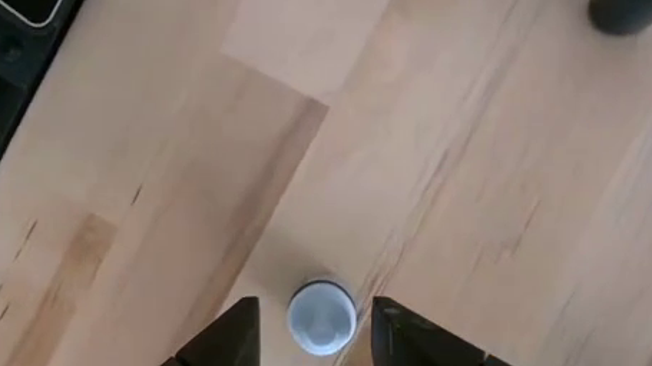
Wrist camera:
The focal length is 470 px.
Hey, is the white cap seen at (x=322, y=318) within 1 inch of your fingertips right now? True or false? True
